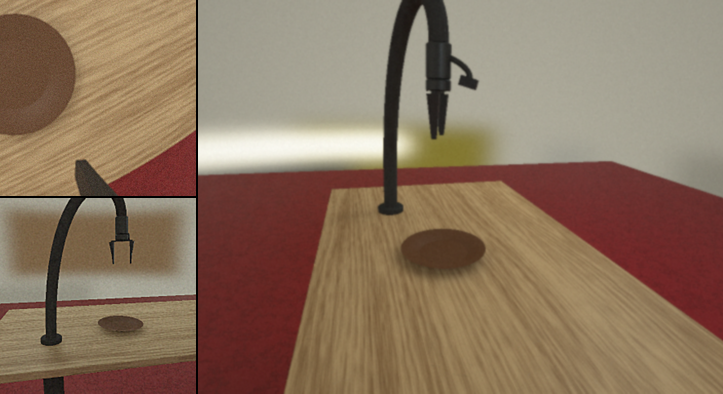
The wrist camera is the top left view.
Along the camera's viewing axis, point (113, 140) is 506 mm out.
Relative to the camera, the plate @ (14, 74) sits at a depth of 401 mm.
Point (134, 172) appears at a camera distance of 1712 mm.
